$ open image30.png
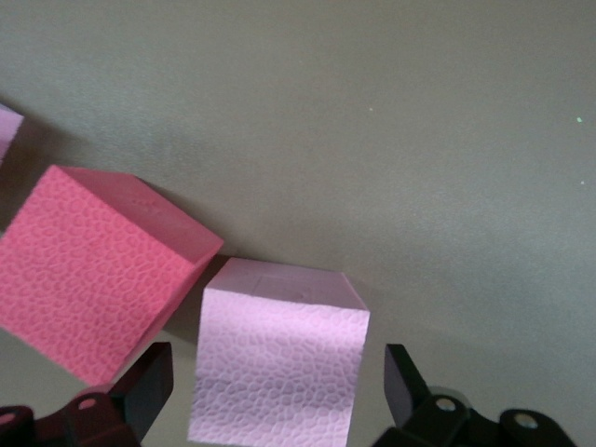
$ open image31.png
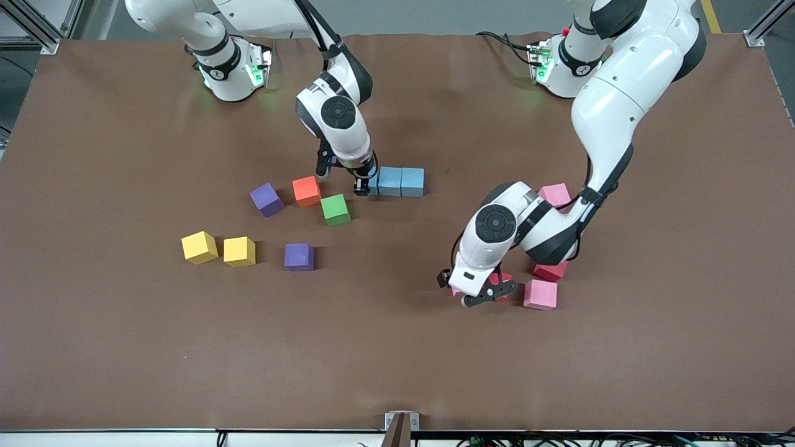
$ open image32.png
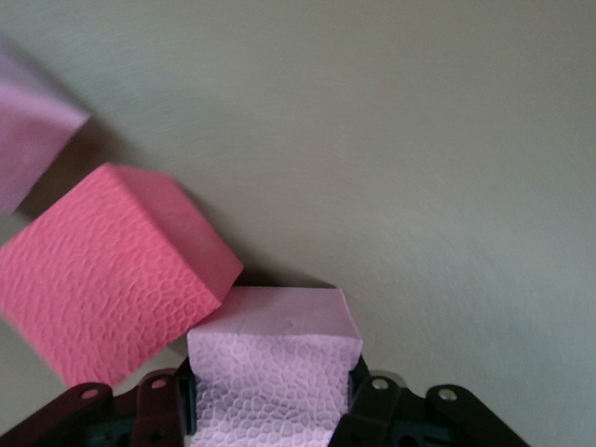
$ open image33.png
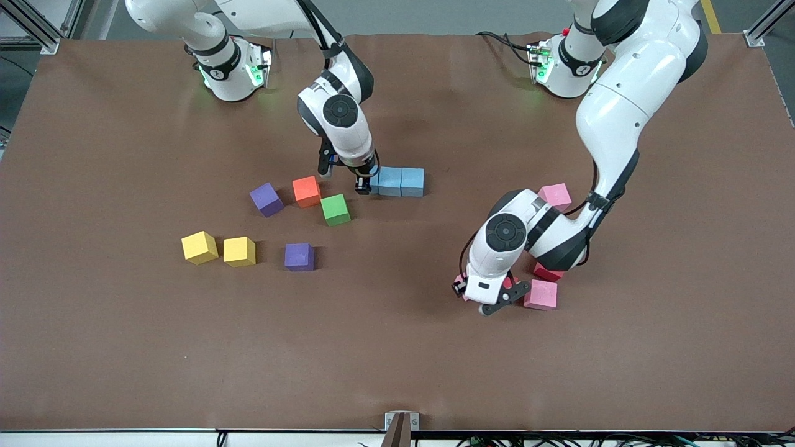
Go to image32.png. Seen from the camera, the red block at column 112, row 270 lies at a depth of 12 cm.
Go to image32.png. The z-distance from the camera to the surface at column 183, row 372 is 12 cm.
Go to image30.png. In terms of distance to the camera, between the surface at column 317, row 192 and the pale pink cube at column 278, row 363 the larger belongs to the surface at column 317, row 192.
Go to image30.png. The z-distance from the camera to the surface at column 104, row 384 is 12 cm.
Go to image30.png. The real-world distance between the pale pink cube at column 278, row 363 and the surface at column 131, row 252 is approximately 7 cm.
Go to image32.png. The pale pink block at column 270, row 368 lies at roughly 13 cm from the camera.
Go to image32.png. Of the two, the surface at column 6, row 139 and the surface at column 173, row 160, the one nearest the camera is the surface at column 6, row 139.
